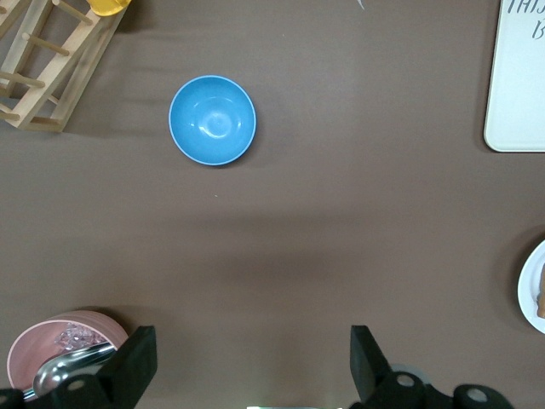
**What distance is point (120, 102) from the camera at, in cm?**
Roughly 54.9 cm.

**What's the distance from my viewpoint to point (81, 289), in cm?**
Roughly 61.5 cm.

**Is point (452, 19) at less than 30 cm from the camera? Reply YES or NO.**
NO.

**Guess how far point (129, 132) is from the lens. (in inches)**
Roughly 22.0 in.

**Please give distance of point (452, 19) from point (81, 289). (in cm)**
Roughly 79.6 cm.

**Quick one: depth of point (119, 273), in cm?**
Roughly 60.8 cm.

